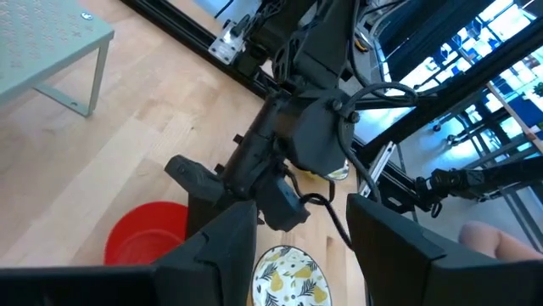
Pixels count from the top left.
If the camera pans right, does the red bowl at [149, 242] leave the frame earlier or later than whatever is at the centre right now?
earlier
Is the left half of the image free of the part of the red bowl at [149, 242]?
no
